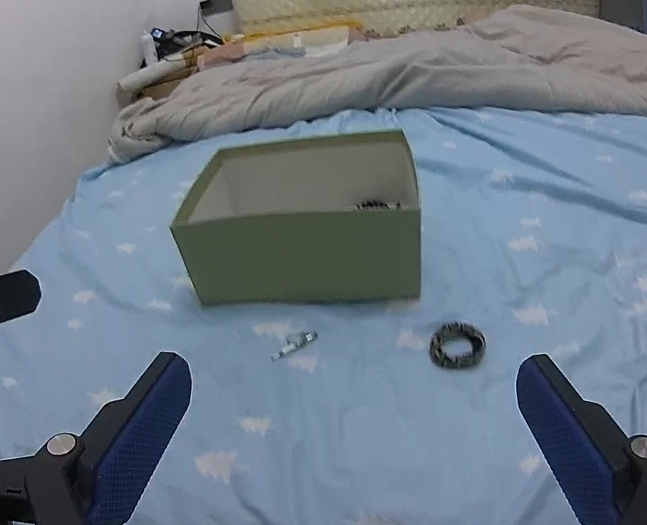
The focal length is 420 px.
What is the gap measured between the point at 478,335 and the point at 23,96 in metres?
1.453

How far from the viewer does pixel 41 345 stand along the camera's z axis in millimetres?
439

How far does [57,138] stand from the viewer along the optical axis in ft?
4.079

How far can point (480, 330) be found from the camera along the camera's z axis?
370 mm

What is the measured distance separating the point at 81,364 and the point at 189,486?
213 mm

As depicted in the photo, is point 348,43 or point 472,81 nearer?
point 472,81

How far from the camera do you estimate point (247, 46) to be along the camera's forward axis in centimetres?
154.4

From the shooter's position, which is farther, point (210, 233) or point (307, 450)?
point (210, 233)

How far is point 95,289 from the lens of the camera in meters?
0.517

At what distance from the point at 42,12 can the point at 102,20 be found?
0.376 metres

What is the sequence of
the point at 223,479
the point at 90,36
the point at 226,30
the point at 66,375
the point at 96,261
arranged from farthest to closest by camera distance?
the point at 226,30 > the point at 90,36 > the point at 96,261 > the point at 66,375 > the point at 223,479

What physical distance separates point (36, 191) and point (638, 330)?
61.02 inches

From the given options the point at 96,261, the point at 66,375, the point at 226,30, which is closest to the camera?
the point at 66,375

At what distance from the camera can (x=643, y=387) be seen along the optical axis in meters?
0.267

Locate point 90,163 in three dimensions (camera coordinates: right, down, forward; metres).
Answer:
(-0.919, -0.372, 1.442)

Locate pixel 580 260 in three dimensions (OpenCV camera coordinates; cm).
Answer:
(29.0, 0.1, 41.5)

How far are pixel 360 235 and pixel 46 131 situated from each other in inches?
52.93

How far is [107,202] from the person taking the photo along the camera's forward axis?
0.733m

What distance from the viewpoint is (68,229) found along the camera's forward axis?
0.675 m

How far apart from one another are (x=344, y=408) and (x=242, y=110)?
736mm

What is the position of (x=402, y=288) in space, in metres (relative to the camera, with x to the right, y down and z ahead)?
(0.079, 0.026, 0.417)

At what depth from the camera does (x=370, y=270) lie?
1.330 ft

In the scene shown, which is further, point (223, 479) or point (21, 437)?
point (21, 437)
